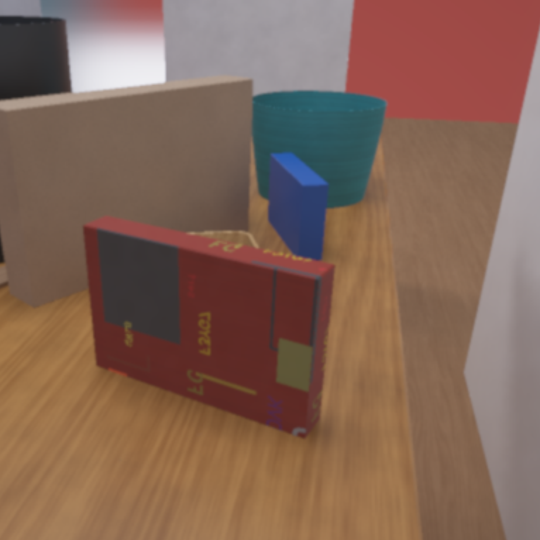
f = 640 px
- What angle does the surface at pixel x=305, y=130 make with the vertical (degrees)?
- 5 degrees
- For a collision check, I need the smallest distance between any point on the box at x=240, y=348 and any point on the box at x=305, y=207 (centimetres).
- 21.8 cm
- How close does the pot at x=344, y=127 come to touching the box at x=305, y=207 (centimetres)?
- 3.6 cm
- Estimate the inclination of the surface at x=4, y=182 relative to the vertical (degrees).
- 0 degrees
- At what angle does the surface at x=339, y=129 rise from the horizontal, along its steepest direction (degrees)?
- 85 degrees
